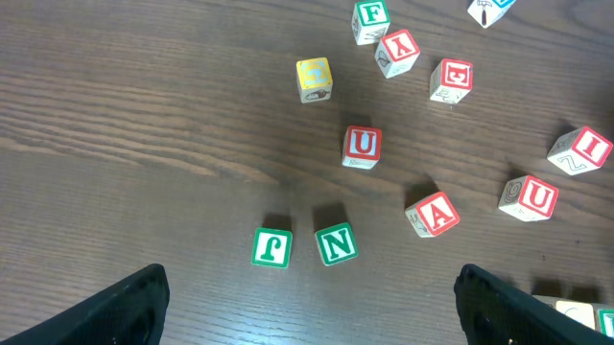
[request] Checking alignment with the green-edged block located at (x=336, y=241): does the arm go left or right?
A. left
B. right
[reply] B
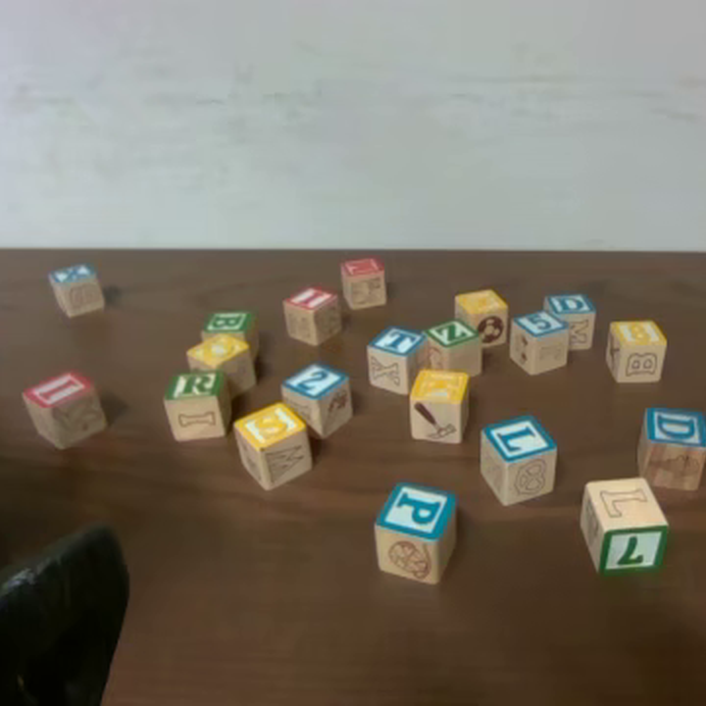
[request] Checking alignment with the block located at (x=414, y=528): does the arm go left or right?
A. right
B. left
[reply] B
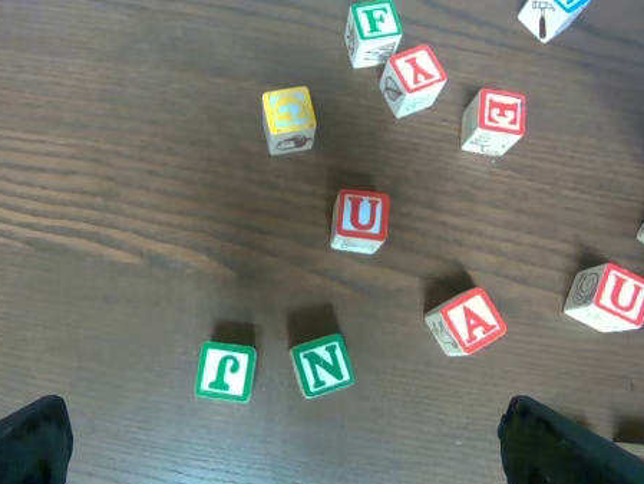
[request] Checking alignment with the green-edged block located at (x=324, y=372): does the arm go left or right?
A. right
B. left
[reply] A
